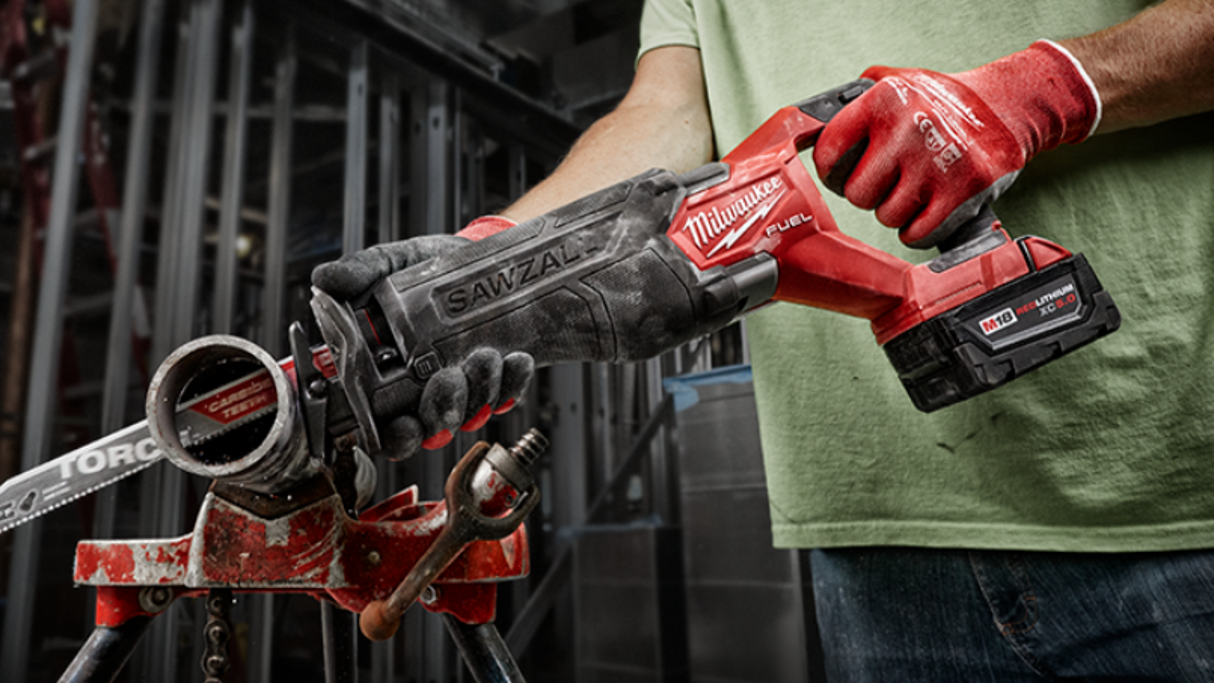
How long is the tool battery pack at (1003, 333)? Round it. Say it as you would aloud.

Thirteen centimetres

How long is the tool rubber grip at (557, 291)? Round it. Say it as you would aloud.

Twenty-three centimetres

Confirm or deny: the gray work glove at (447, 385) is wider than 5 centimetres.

Yes

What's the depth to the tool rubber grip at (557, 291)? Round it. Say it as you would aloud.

Forty-four centimetres

